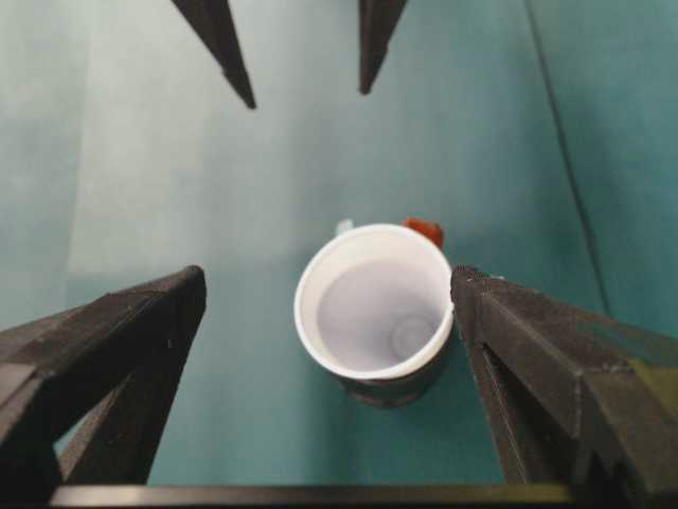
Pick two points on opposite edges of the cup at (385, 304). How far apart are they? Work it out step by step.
Physical size ~ 7.9 cm
Opposite edges: (328, 370), (437, 246)
Size in the image = sqrt((437 - 328)**2 + (370 - 246)**2) = 165 px
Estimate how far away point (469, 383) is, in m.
0.39
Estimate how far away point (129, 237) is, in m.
0.45
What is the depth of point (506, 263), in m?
0.42
